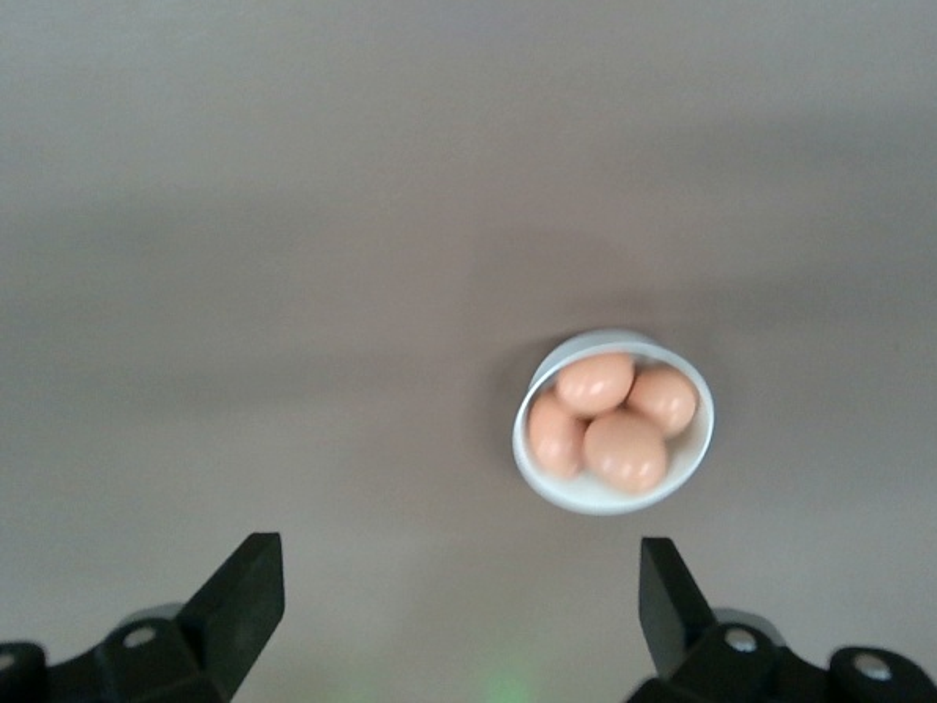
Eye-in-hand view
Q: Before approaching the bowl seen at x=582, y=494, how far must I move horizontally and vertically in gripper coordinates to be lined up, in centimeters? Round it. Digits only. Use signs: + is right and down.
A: [6, 7]
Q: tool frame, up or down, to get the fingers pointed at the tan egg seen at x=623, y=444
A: down
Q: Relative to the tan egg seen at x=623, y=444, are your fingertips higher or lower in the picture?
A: lower
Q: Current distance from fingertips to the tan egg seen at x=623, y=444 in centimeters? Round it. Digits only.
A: 20
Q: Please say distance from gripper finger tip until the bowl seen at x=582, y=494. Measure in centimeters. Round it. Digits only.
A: 24
